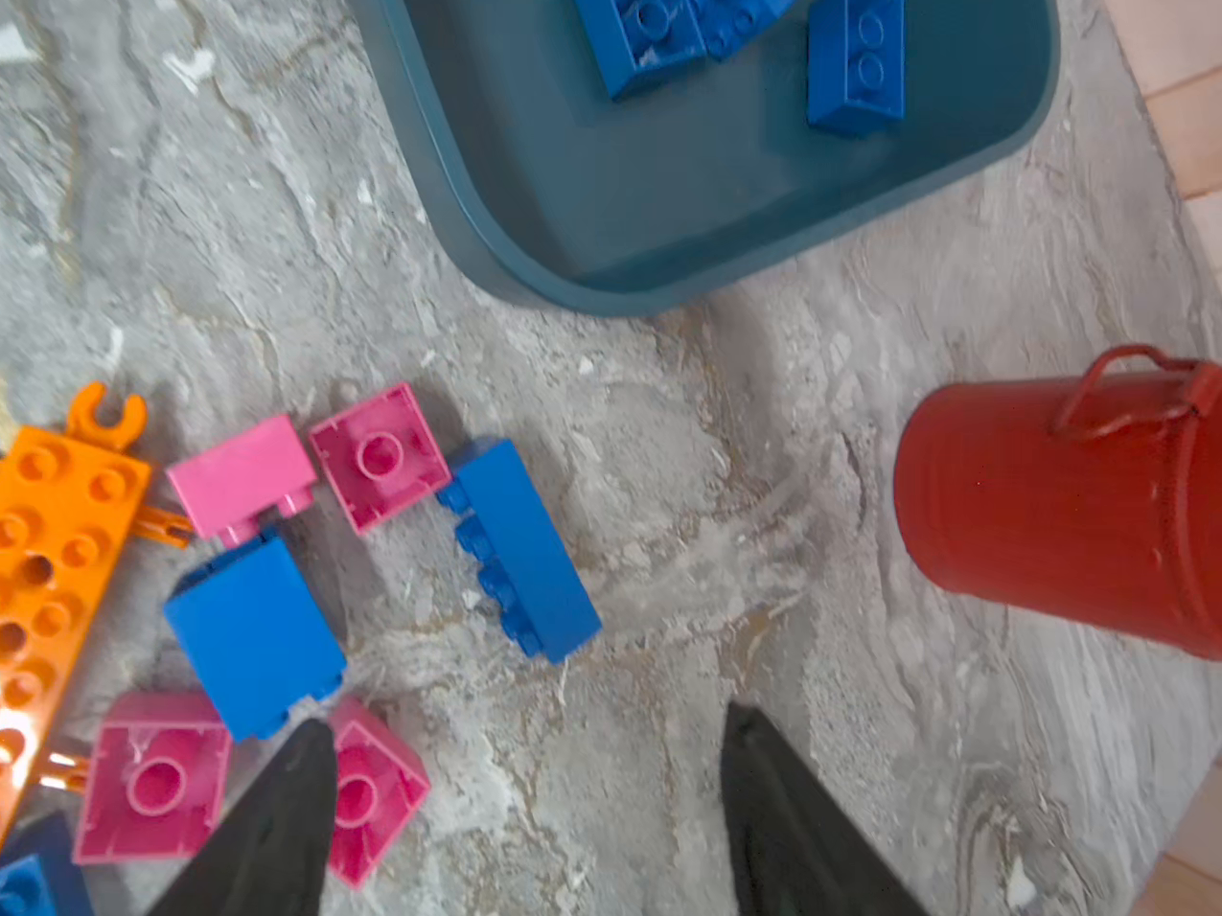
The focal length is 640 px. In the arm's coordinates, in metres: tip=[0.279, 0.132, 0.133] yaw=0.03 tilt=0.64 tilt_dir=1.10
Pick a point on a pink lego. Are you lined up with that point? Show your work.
Pink lego: at (376, 790)
Where the gripper would land if lowered straight down: (385, 585)
Offset right in the picture ≈ -0.005 m
Offset up in the picture ≈ -0.049 m
Picture right, in the arm's axes = (cos(yaw), sin(yaw)) = (cos(0.03), sin(0.03)) = (1.000, 0.030)
Picture up, in the arm's axes = (-sin(yaw), cos(yaw)) = (-0.030, 1.000)
Move = offset right × picture right + offset up × picture up = -0.005 × (1.000, 0.030) + (-0.049) × (-0.030, 1.000) = (-0.004, -0.049) m
New position = tip + move = (0.279, 0.132) + (-0.004, -0.049) = (0.275, 0.083) m
Distance to move = √((-0.004)² + (-0.049)²) = 0.049 m
Lined up (within 0.02 m)? 0.049 ≥ 0.02, so no
